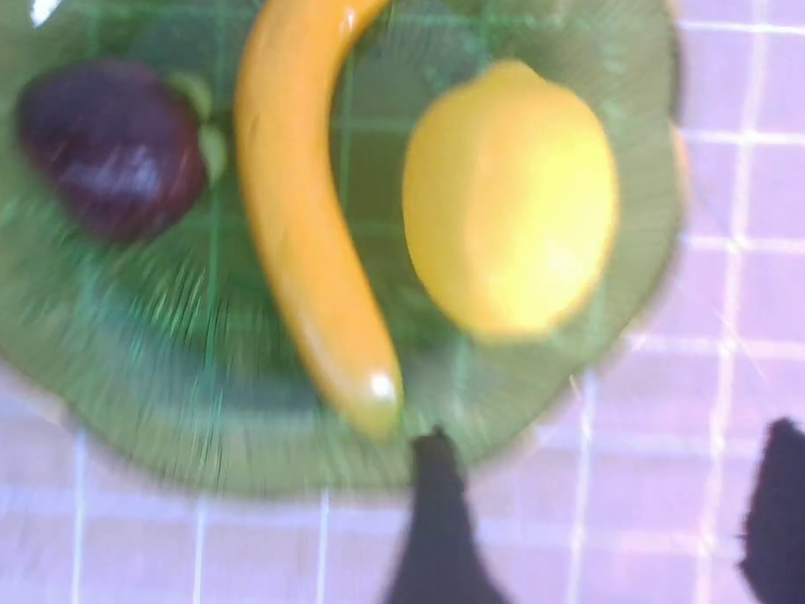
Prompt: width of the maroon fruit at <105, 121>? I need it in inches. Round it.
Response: It's about 2 inches across.

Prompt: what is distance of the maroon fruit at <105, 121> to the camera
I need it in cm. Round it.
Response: About 25 centimetres from the camera.

